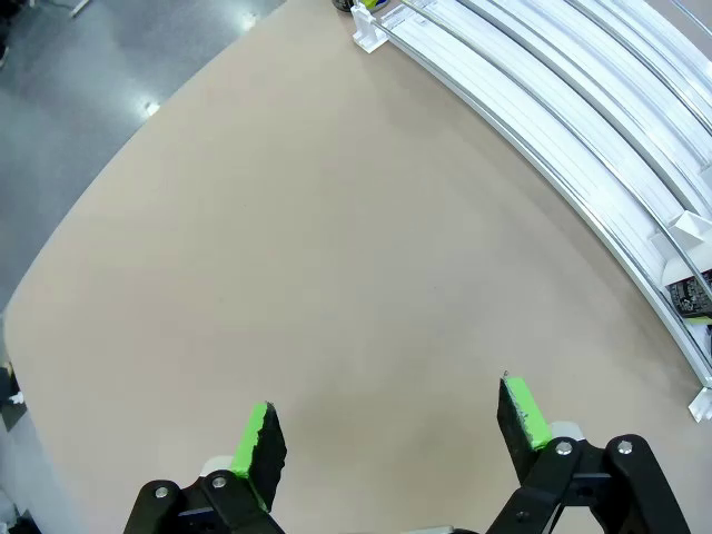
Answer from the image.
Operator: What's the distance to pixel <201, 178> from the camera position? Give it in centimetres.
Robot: From the viewpoint of this photo, pixel <201, 178> is 28.7 centimeters away.
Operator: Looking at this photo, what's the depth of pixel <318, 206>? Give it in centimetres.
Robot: Seen from the camera, pixel <318, 206> lies at a depth of 26.4 centimeters.
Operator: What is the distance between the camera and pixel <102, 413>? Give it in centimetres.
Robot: Pixel <102, 413> is at a depth of 28.3 centimeters.
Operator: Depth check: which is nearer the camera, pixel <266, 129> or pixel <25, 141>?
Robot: Between pixel <266, 129> and pixel <25, 141>, the one that comes first in depth is pixel <266, 129>.
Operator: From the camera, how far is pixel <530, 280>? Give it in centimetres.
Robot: From the lens, pixel <530, 280> is about 23.0 centimeters away.
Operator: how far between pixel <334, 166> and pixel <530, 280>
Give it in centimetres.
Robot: Taking depth into account, pixel <334, 166> and pixel <530, 280> are 14.7 centimeters apart.
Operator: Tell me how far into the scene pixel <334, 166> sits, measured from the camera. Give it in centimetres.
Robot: Pixel <334, 166> lies at roughly 26.5 centimeters from the camera.
